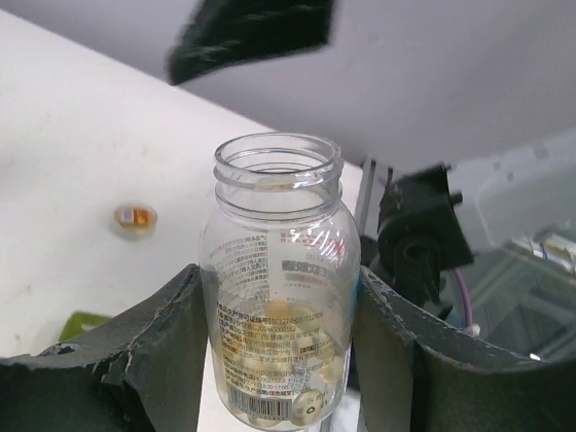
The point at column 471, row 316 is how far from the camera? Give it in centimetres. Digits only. 43.7
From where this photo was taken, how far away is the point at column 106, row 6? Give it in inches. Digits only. 24.3
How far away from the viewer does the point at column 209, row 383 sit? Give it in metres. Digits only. 0.294
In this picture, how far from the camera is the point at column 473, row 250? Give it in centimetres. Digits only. 30.9
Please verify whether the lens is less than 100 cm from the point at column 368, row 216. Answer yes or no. yes
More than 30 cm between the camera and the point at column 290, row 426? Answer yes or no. no
